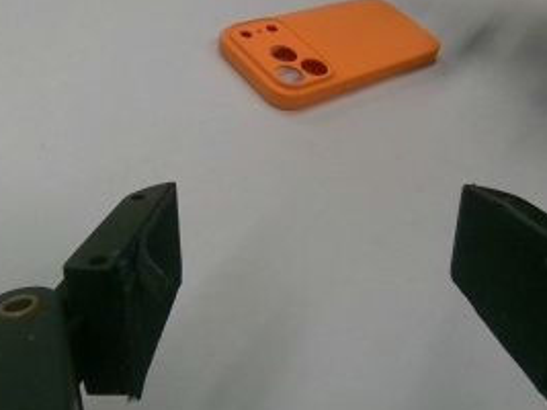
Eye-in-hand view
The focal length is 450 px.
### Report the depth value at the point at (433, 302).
19.6 cm

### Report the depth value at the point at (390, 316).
18.8 cm

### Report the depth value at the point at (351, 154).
24.5 cm

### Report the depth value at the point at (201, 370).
15.9 cm

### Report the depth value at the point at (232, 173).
22.0 cm

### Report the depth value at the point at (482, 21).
37.7 cm

